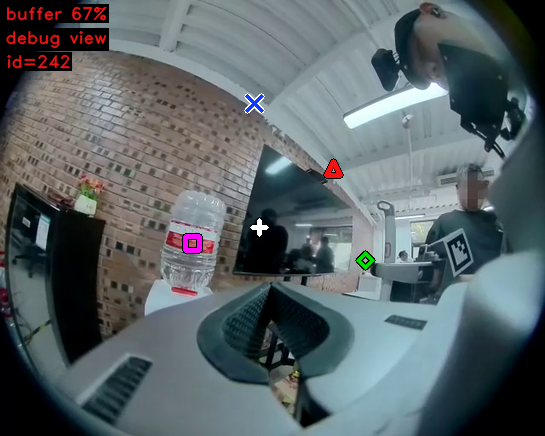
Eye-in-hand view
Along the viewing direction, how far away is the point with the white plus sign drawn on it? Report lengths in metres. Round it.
That's 0.6 meters.
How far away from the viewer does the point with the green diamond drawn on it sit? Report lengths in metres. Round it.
The camera is 3.4 meters from the point with the green diamond drawn on it.
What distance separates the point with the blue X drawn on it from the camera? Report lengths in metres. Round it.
The depth is 1.2 meters.
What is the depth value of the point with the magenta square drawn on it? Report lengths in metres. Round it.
It's about 0.5 meters away.
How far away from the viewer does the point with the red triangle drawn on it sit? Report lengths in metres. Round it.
That's 2.3 meters.
